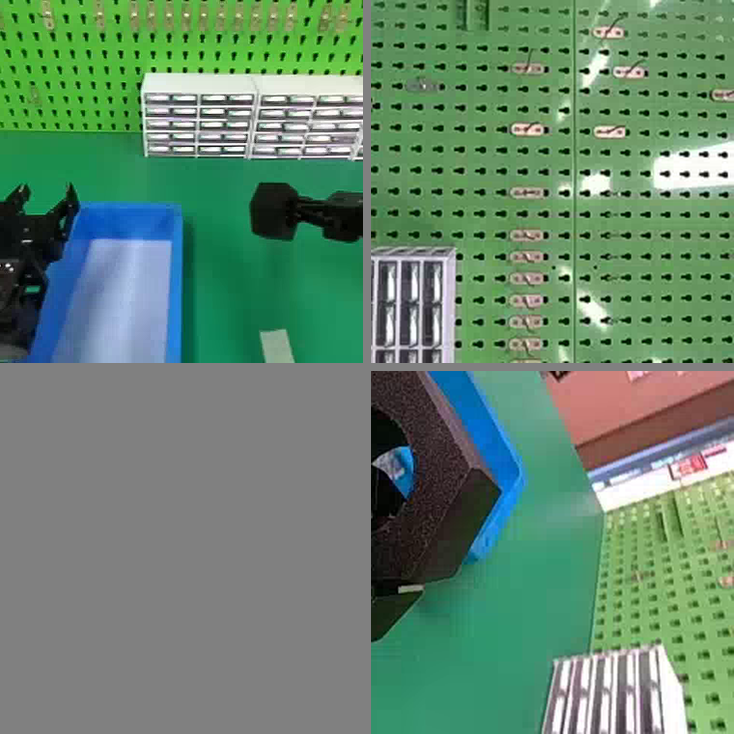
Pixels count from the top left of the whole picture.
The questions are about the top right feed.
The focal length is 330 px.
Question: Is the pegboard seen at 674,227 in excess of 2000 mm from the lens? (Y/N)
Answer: N

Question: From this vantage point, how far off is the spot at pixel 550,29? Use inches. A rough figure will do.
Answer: 32 in

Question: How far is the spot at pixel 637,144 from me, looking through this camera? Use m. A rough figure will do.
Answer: 0.83 m

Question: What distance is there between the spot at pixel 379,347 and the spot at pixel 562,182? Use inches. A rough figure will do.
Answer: 19 in

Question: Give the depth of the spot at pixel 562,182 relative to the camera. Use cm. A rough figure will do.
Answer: 76 cm

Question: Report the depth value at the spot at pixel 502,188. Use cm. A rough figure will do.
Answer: 75 cm

